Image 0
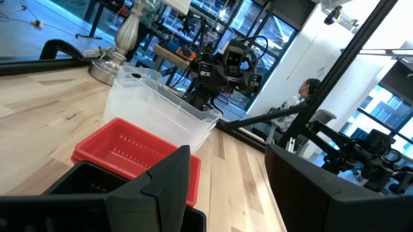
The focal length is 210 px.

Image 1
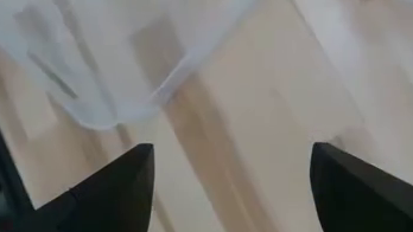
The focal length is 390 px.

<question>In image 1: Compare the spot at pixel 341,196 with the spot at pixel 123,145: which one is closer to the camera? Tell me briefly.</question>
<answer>The spot at pixel 341,196, it seems.</answer>
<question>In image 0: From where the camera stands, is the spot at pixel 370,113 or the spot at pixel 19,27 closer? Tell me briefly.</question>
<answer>It looks like the spot at pixel 19,27 is nearer.</answer>
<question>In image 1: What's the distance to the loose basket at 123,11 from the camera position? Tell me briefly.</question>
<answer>The loose basket at 123,11 sits about 1.1 ft away.</answer>
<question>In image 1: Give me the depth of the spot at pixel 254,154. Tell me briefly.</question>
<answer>I'd estimate 1.0 ft.</answer>
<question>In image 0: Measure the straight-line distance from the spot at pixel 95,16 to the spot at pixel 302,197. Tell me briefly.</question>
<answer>Close to 14.4 ft.</answer>
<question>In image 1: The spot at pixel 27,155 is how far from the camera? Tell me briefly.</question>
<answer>About 1.1 ft from the camera.</answer>
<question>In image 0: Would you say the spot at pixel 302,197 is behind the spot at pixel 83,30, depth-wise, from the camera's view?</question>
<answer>No</answer>
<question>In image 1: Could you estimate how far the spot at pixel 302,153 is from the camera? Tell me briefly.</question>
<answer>Looks like 1.0 ft.</answer>
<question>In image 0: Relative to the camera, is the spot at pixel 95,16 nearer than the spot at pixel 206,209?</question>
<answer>No</answer>
